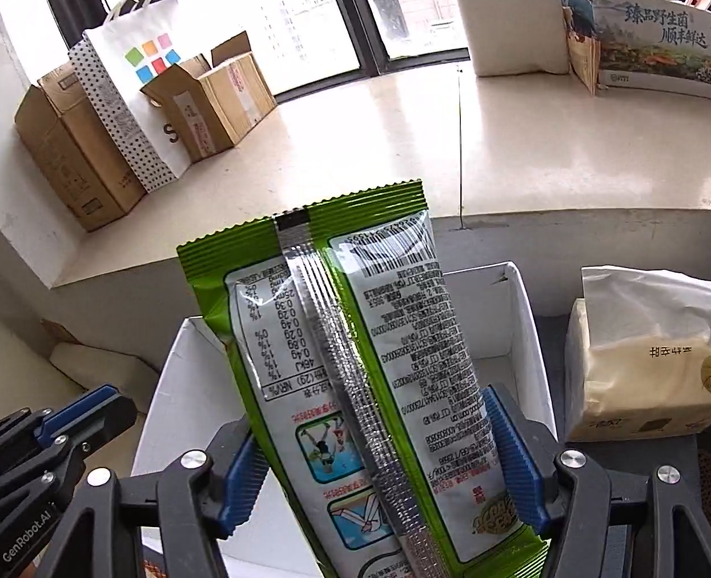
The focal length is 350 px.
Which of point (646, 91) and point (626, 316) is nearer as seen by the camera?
point (626, 316)

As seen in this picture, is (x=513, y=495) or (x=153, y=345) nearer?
(x=513, y=495)

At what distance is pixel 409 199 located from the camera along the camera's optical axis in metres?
0.110

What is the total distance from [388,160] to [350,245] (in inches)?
11.12

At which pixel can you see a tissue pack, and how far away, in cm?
(656, 366), 16.5 cm

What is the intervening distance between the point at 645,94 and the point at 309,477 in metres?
0.583

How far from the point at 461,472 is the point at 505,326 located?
0.197 meters

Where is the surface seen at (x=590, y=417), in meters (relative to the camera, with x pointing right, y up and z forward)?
(0.151, -0.083, 0.180)

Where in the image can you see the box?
[525,338]

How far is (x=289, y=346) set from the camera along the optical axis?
0.091 metres

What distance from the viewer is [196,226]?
1.385 ft

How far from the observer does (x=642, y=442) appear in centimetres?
19.5

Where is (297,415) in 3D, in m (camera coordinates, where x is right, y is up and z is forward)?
(-0.016, -0.033, 0.087)

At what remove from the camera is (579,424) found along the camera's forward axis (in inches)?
7.62

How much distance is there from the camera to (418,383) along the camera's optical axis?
0.091m

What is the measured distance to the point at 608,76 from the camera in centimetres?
33.5

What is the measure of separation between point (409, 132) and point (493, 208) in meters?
0.194

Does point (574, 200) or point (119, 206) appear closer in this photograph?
point (574, 200)

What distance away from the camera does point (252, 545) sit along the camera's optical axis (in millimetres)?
252

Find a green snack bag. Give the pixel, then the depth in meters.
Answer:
(370,378), 0.090 meters
